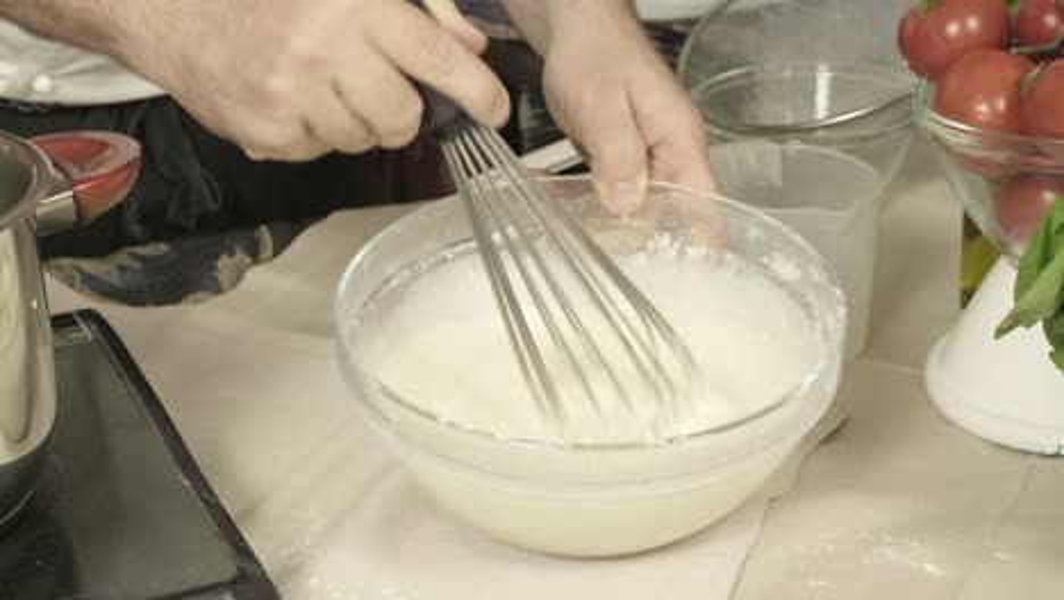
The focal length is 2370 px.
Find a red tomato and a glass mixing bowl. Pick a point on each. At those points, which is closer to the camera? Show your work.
Red tomato: pixel (985, 110), depth ≈ 117.8 cm
Glass mixing bowl: pixel (592, 473), depth ≈ 106.8 cm
Comparison: 106.8 < 117.8
Closer to the camera: glass mixing bowl
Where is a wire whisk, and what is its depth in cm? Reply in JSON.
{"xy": [562, 294], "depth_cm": 115.5}
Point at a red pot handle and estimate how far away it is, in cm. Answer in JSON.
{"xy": [94, 167], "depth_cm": 114.2}
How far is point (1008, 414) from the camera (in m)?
1.239
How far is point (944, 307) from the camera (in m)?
1.399
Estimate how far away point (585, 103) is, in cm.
131.6
